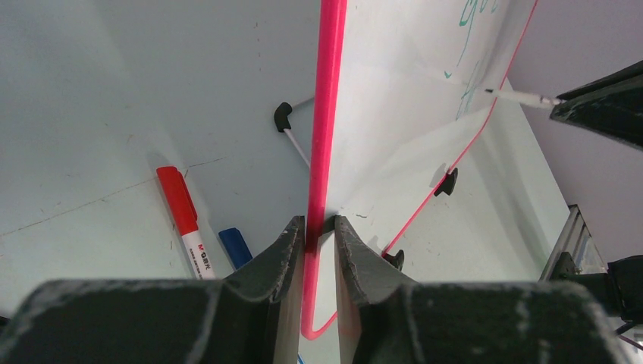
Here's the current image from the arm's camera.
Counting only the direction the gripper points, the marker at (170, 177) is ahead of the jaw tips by 1.7 inches.
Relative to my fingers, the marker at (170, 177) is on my left.
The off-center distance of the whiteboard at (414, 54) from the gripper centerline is 1.6 inches to the right.
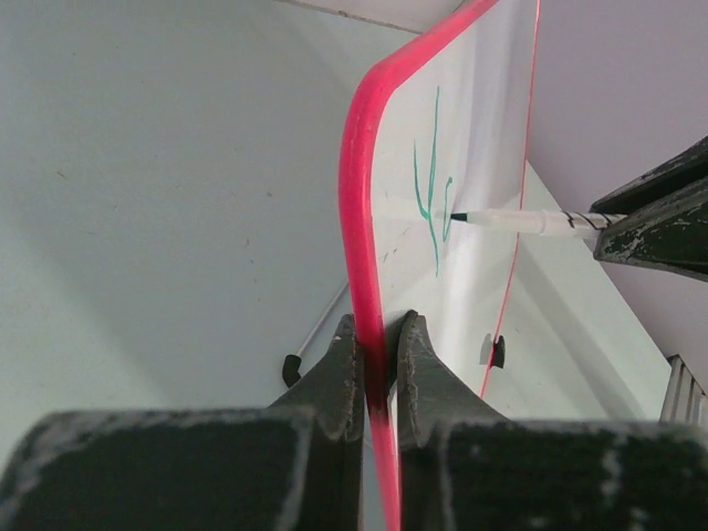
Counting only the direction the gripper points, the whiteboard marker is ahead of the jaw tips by 1.9 inches.
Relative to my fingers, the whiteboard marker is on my right.
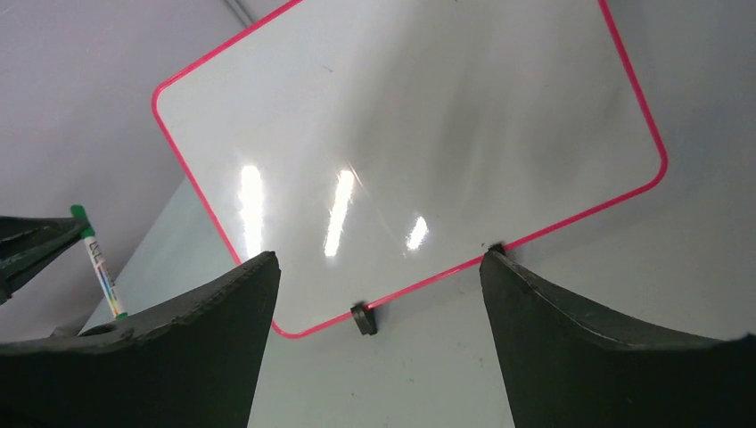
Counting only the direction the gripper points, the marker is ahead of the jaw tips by 6.8 inches.
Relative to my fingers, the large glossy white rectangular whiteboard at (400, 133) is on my right.
